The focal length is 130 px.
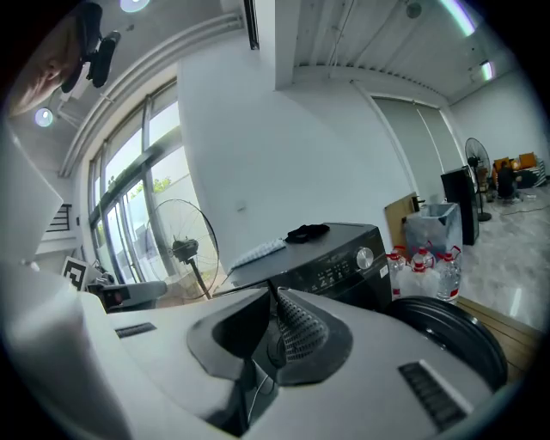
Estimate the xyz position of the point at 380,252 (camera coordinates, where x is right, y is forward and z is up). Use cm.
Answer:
(34.5, 34.8, -9.6)

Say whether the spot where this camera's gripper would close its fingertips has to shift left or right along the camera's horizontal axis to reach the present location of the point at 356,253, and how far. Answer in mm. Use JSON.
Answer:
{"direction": "right", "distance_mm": 250}

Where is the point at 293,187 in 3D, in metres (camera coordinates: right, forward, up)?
(0.174, 1.126, 0.310)

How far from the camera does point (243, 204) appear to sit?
1132 millimetres

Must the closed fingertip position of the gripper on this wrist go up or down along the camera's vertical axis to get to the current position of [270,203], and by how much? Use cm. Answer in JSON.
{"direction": "up", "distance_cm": 22.3}

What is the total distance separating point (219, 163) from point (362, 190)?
141.2cm

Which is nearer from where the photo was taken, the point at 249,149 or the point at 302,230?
the point at 302,230

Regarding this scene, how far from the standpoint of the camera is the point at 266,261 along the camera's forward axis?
0.508m

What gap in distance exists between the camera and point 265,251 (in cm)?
61.4

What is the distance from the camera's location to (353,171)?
1.121 m

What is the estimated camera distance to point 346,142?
1113mm

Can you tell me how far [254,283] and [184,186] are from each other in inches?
67.92

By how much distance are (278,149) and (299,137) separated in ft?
0.827

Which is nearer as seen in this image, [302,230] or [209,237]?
[302,230]

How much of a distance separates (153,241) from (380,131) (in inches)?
133.26

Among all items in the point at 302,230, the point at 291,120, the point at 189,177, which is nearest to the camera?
the point at 302,230

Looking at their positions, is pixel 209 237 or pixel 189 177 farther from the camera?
pixel 189 177

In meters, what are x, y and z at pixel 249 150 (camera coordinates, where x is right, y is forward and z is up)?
(-0.227, 1.116, 0.673)

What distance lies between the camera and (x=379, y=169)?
1120 millimetres

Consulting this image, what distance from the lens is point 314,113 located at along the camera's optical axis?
1.104m

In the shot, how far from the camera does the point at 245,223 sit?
1.137m

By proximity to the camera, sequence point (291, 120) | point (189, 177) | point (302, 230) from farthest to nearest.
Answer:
1. point (189, 177)
2. point (291, 120)
3. point (302, 230)

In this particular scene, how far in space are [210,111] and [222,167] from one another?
75.0 centimetres

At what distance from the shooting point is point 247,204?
3.716ft

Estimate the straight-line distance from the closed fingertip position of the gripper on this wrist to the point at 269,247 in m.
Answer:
0.522

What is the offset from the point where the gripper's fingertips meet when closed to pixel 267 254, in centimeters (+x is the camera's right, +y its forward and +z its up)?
(-2.2, 49.9, -10.0)

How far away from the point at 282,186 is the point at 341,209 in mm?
592
